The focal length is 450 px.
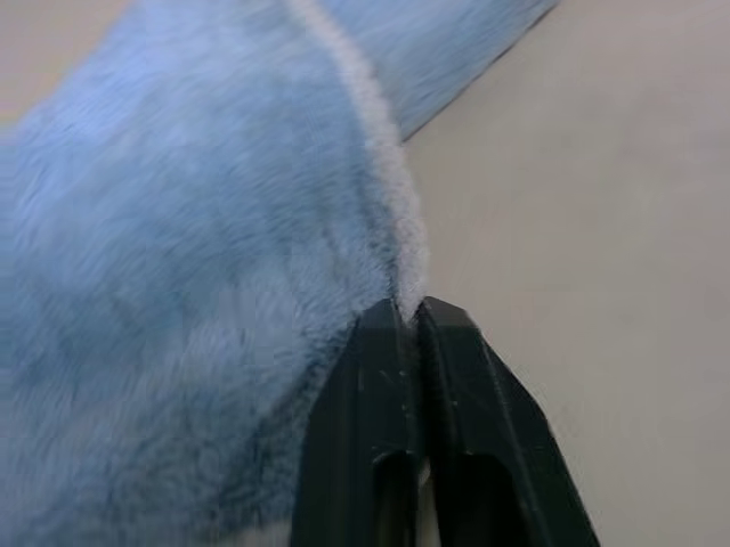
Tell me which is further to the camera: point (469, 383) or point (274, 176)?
point (274, 176)

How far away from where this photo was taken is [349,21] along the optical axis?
0.425ft

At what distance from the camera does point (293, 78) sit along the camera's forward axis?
0.12 metres

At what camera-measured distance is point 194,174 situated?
105 millimetres

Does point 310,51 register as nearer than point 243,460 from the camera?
No

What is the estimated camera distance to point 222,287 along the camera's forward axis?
9.4 cm

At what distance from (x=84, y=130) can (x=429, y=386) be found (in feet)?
0.38

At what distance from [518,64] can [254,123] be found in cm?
7.7

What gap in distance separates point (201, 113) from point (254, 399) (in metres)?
0.07

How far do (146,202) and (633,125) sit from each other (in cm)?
11.9

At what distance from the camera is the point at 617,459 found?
79mm

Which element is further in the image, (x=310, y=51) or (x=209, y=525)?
(x=310, y=51)

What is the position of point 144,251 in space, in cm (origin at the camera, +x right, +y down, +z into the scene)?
(-4.9, -0.5, 9.9)

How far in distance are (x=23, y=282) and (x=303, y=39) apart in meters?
0.09

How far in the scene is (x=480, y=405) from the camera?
0.211ft

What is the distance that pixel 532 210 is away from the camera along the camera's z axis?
104 mm

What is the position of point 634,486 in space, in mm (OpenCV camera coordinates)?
(46, 37, 77)

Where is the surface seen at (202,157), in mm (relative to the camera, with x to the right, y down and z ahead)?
(-39, -28, 107)

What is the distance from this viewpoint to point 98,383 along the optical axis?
0.293ft

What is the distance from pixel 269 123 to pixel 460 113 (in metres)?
0.05

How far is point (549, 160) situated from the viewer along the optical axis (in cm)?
11.1
